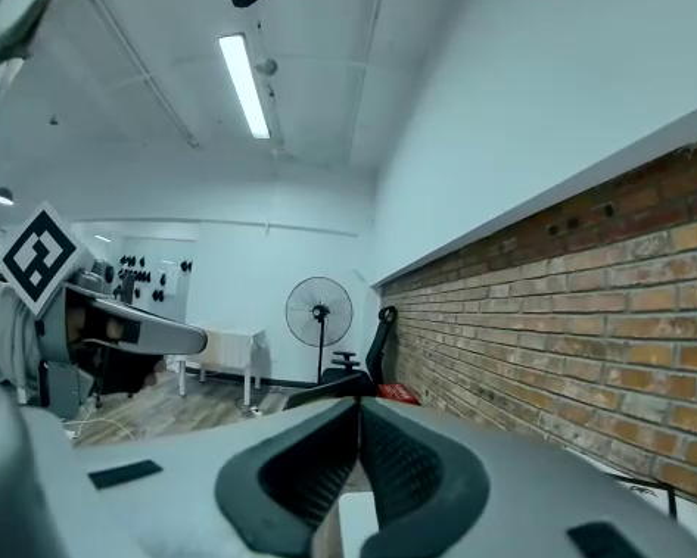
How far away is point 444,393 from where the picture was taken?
103.0 centimetres

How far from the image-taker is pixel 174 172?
2.99 meters

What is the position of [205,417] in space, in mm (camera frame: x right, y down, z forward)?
(-1269, 1199, 1590)

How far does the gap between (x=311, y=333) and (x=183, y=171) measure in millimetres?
3320

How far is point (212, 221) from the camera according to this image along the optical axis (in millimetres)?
2927

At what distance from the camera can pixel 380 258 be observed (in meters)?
2.37

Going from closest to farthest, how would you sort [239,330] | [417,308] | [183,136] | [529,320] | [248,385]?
1. [529,320]
2. [417,308]
3. [248,385]
4. [239,330]
5. [183,136]

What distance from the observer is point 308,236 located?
117.14 inches

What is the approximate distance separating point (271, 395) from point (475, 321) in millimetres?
2351

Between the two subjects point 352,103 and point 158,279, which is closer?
point 352,103

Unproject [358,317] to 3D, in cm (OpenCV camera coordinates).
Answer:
(13.1, 49.4, 282.9)

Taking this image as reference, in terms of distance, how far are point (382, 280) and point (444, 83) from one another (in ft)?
5.94

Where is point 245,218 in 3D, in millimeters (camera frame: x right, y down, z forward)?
(-1453, -850, 2957)

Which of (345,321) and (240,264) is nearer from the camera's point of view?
(345,321)

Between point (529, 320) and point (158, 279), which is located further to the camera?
point (158, 279)

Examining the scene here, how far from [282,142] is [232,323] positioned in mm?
2558

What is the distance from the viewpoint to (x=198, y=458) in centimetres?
5.0

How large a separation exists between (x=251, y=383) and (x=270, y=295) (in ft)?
3.79

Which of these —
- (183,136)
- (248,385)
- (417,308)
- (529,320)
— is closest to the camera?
(529,320)

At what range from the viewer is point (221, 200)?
9.765 ft

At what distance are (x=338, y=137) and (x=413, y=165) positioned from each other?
5.434ft

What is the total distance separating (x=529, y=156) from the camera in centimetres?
47.2

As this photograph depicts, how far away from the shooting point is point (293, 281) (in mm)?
2862
